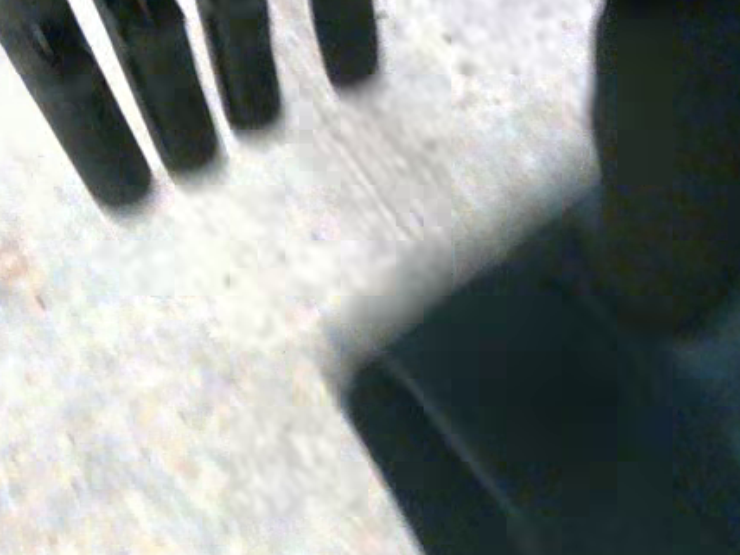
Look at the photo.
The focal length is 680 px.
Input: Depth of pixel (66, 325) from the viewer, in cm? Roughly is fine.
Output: 44 cm.
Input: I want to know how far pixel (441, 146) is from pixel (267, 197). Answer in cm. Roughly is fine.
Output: 14 cm.
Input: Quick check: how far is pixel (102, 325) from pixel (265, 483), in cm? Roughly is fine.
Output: 15 cm.
